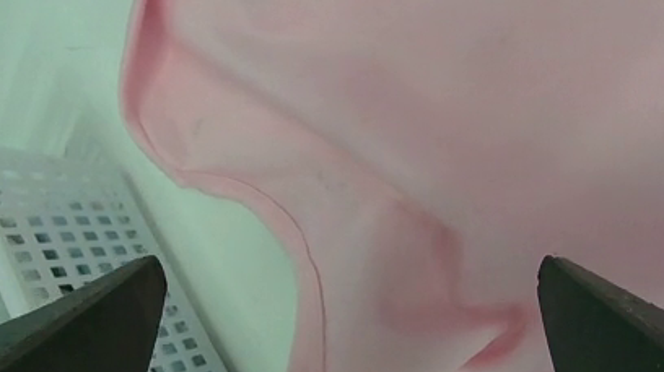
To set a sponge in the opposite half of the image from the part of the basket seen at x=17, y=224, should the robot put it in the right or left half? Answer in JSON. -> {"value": "right"}
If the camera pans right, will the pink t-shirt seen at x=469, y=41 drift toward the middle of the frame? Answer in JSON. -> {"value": "yes"}
